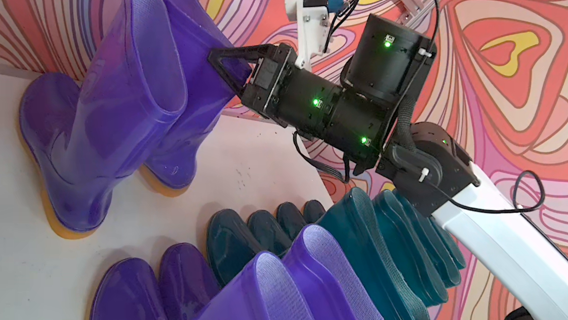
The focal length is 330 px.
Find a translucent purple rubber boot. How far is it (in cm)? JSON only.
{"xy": [91, 129], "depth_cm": 32.0}
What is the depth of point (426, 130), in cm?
33.9
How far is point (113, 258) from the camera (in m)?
0.444
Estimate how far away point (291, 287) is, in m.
0.252
